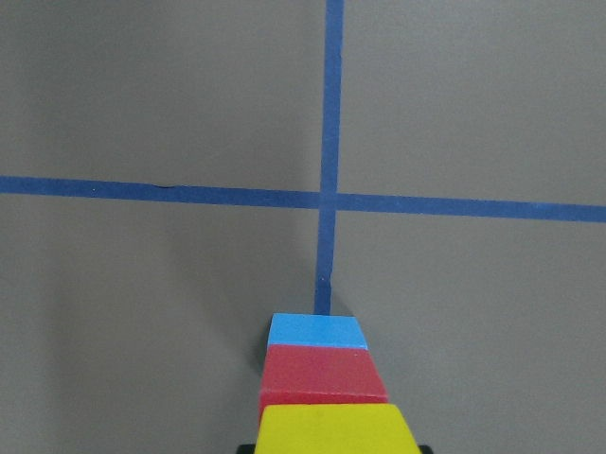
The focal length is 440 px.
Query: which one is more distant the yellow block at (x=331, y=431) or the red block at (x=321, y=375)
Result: red block
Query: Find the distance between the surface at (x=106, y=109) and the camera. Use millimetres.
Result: 252
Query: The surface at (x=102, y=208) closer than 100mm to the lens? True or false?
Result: false
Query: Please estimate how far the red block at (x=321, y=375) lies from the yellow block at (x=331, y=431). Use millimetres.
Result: 45
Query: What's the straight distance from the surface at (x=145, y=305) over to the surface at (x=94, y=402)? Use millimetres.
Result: 70
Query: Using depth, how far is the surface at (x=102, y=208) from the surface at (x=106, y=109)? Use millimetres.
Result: 57
